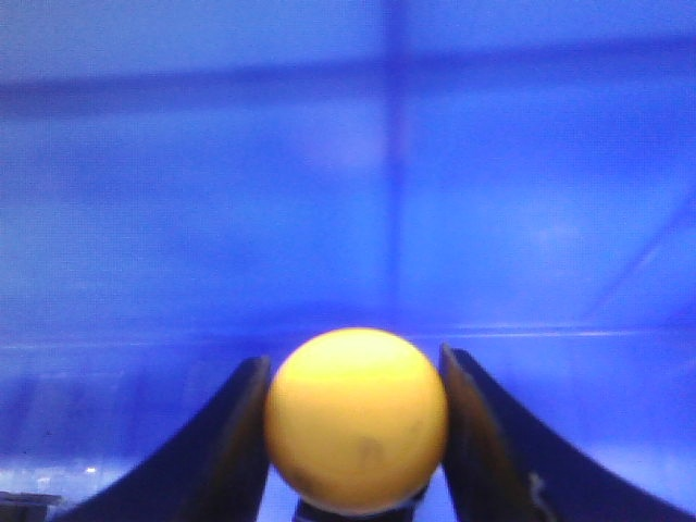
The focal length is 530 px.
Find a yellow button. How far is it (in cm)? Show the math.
Position in the image: (356, 402)
Edge pixels: (265, 421), (446, 421)
Size in the image = 446 - 265 = 181 px
Physical size: about 3.5 cm
Depth = focal length * physical size / size in the image = 530 * 3.5 / 181 = 10.2 cm
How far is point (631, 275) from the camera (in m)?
0.156
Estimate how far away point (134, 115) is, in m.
0.096
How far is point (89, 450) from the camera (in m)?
0.180
